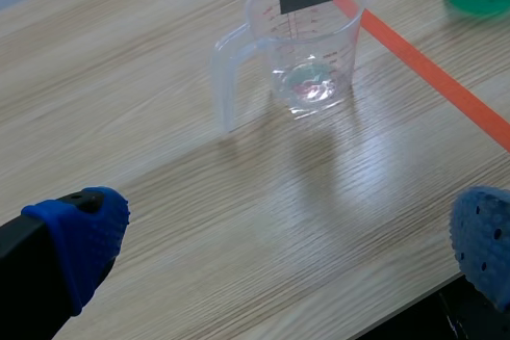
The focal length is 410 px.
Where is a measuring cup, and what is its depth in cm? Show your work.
Location: (306, 46)
Endpoints: (213, 59), (356, 42)
Size in pixels = √((356 − 213)² + (59 − 42)²) = 144 px
Real size ≈ 11.1 cm
Depth = focal length × real size / size in pixels = 410 × 11.1 / 144 = 31.6 cm
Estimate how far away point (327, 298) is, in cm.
27.5
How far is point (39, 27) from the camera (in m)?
0.516
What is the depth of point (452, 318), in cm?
44.7
